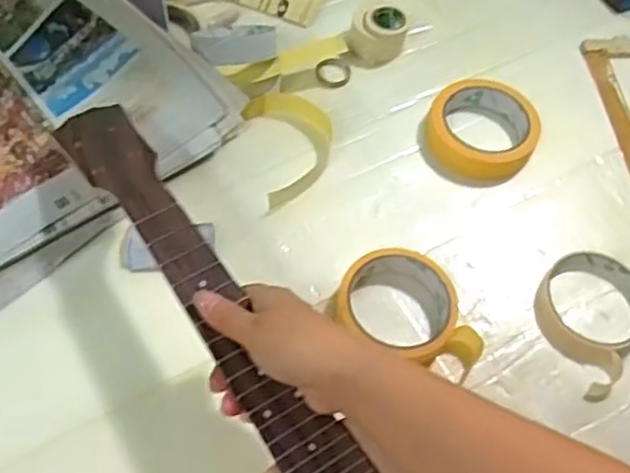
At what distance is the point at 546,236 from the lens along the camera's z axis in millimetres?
611

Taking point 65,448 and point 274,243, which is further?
point 274,243

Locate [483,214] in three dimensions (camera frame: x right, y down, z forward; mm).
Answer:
(147, -19, 611)

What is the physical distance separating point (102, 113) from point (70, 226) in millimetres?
97

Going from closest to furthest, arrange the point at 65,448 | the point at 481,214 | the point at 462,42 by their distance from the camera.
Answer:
the point at 65,448 < the point at 481,214 < the point at 462,42

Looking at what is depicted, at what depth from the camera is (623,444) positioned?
51.4cm

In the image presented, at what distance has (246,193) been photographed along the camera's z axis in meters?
0.600

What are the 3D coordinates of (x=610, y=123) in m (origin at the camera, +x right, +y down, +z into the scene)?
(0.284, -0.108, 0.675)

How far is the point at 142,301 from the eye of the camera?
0.542m

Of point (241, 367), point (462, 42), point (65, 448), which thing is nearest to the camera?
point (241, 367)

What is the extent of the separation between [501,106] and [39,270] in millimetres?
444

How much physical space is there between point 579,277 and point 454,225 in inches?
4.39

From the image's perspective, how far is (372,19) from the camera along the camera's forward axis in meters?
0.685

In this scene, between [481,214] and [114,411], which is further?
[481,214]

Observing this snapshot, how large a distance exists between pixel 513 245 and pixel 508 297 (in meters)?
0.054

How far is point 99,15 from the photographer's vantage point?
0.580 meters

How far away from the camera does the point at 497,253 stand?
0.597 m

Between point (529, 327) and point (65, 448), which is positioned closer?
point (65, 448)

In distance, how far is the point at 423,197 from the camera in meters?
0.613

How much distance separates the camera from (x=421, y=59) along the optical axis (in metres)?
0.700

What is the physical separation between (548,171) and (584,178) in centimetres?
3.4

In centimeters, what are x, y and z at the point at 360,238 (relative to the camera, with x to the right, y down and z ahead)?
(3.9, 0.2, 59.0)

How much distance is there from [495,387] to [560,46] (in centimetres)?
39.0
